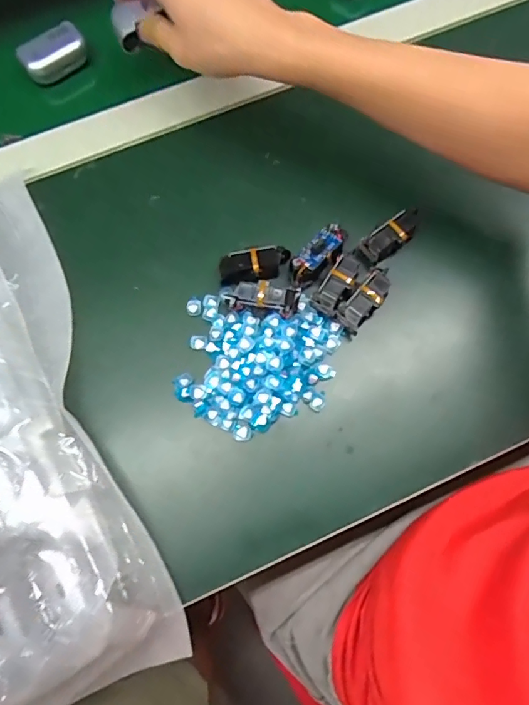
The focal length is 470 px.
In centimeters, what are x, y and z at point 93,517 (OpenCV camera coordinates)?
(-10.3, 10.0, 28.3)

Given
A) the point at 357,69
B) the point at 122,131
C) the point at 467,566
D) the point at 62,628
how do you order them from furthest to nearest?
the point at 122,131 > the point at 467,566 > the point at 357,69 > the point at 62,628

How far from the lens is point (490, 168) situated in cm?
31.3

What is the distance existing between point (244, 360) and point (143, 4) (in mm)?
291

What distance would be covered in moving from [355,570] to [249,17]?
1.493 ft

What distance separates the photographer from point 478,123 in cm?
29.7

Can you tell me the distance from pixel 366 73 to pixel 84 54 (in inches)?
10.70

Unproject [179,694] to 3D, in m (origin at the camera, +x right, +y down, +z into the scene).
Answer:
(-0.094, 0.377, 0.515)

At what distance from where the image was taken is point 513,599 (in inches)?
12.04

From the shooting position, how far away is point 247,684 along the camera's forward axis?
879 mm

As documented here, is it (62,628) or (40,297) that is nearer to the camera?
(62,628)

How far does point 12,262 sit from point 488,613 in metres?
0.424

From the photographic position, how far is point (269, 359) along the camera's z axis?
13.15 inches

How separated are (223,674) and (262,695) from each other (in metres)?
0.086

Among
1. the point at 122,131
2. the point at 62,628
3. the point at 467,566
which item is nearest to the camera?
the point at 62,628

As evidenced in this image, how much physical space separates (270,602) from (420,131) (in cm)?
42.6

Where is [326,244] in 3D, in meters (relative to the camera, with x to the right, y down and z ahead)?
(0.047, -0.081, 0.349)

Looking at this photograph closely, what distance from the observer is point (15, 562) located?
275 mm

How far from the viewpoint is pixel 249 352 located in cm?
33.6

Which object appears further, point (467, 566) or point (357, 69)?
point (467, 566)

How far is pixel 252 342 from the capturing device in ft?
1.108

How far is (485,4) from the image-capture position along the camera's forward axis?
44.0cm
